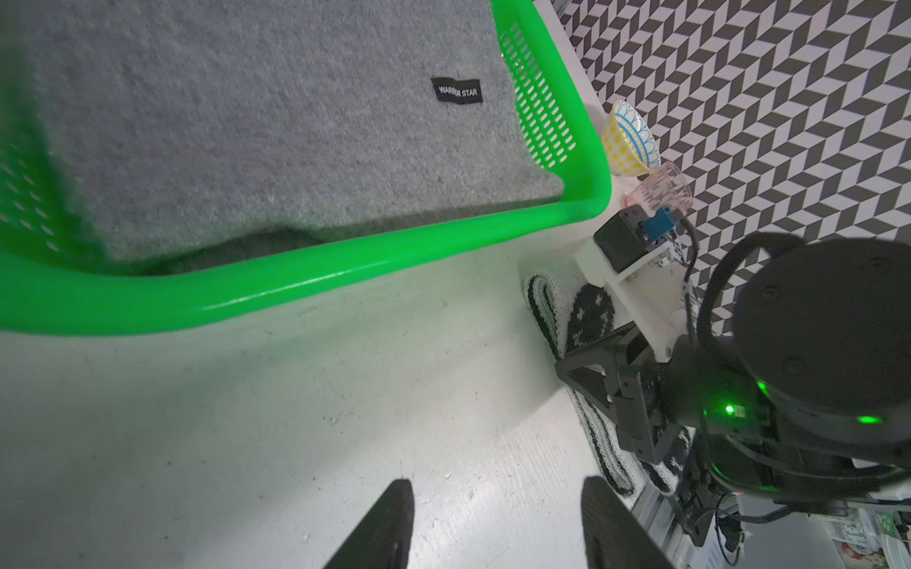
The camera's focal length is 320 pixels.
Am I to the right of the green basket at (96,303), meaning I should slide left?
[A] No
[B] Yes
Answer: [B] Yes
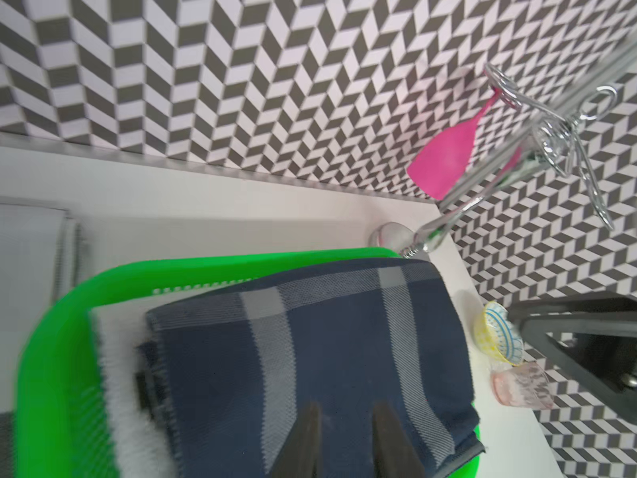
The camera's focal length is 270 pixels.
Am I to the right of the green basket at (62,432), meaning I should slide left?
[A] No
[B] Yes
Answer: [B] Yes
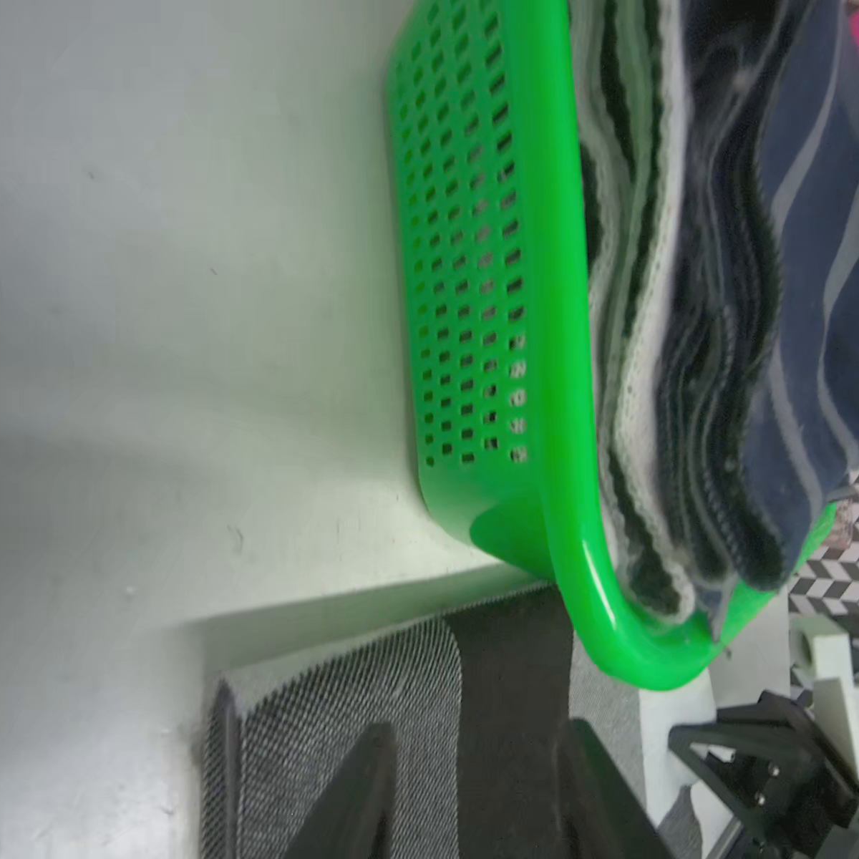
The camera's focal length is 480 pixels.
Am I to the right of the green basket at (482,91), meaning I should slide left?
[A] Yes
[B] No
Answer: [B] No
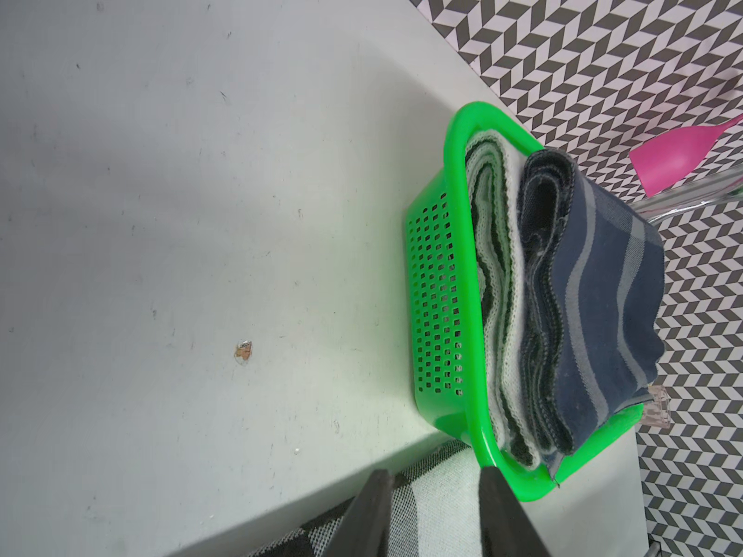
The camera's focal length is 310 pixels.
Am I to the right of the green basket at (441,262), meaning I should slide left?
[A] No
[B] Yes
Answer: [A] No
